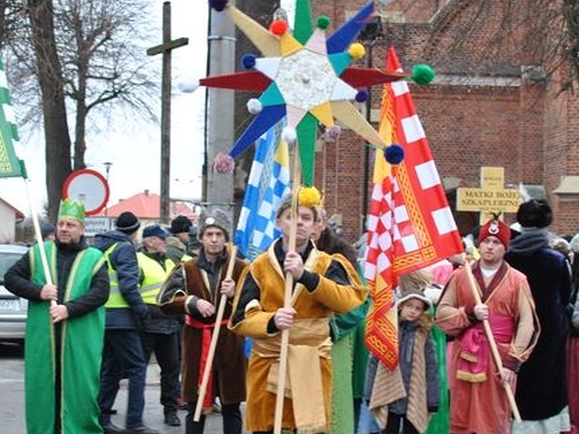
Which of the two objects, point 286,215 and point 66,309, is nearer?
point 286,215

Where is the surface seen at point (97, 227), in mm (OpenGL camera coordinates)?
(-3713, -209, -22941)

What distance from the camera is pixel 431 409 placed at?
8.94m

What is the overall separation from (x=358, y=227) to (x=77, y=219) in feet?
83.1

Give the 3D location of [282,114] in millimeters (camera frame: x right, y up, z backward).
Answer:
(-40, 598, -6995)

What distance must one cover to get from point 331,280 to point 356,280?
20 centimetres

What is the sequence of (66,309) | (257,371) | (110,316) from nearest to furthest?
(257,371)
(66,309)
(110,316)

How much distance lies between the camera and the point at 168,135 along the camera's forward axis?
850 inches

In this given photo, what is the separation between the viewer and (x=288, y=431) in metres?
6.61

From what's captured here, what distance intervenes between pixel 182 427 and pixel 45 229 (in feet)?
17.7

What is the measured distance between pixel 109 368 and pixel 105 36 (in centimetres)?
2327

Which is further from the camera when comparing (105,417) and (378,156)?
(105,417)

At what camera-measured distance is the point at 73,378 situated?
27.4 ft

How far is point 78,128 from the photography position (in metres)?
35.5

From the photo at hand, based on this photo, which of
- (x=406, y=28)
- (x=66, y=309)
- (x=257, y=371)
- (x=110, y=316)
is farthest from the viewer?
(x=406, y=28)

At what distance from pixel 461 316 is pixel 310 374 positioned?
2265mm

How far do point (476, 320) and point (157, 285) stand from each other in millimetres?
3935

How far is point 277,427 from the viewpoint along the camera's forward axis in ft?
20.3

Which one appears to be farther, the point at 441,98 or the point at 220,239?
the point at 441,98

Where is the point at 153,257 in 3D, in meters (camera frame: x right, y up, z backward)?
(-1.32, -0.39, -11.58)

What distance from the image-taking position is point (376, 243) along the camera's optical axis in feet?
29.3

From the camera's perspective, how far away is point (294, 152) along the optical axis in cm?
664

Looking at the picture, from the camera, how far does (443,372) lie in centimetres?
942
